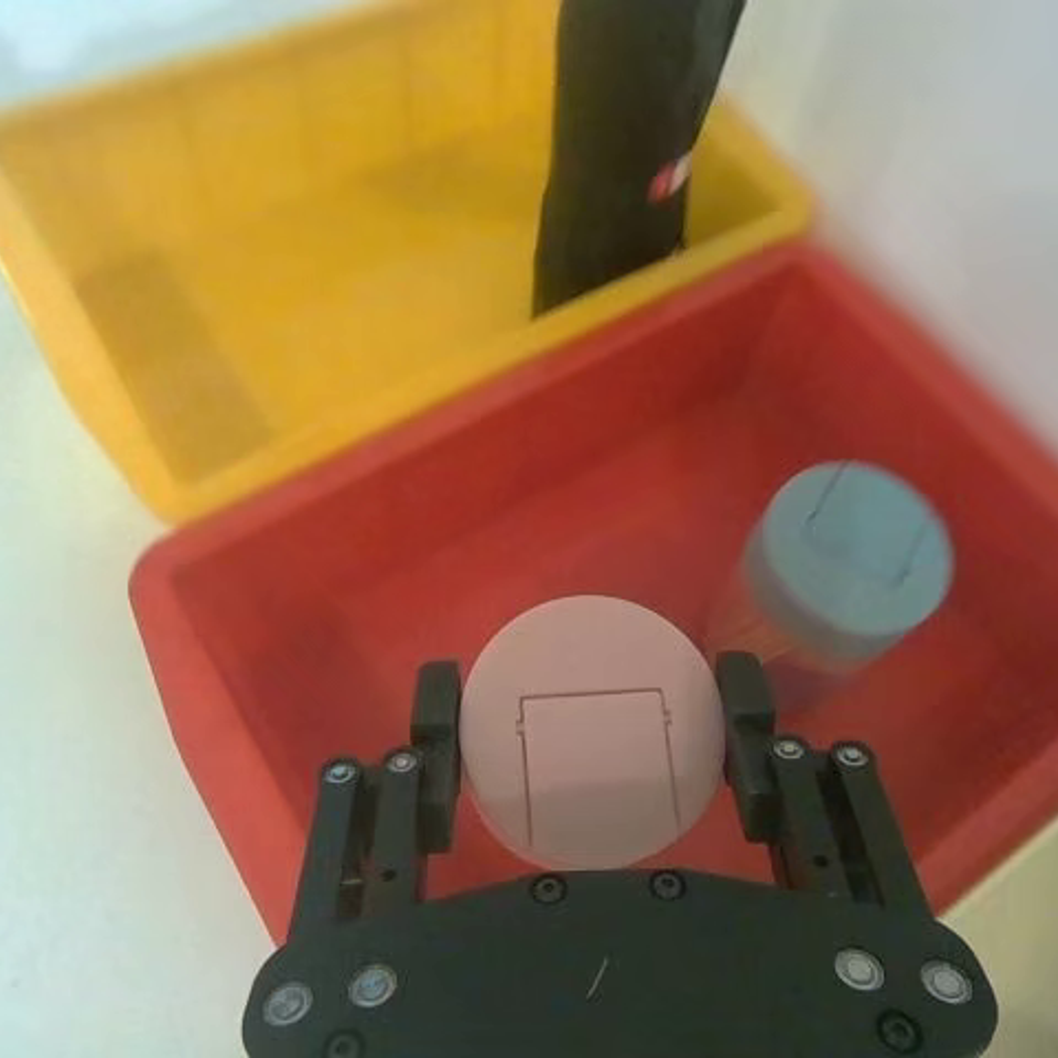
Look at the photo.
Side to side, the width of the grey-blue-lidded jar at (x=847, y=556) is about 5 centimetres.
